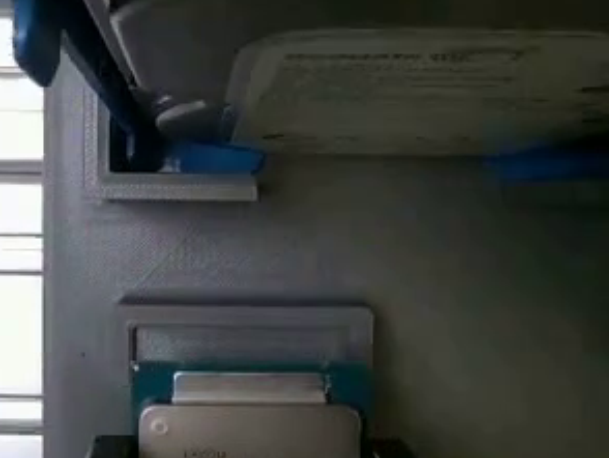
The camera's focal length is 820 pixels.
### distance from camera to pixel (125, 148) in inches? A rough figure will do.
6

### Does the camera see pixel (17, 301) from a shorter distance than pixel (220, 185)?
nope

### does pixel (77, 415) exceed 5in in distance from the camera
yep

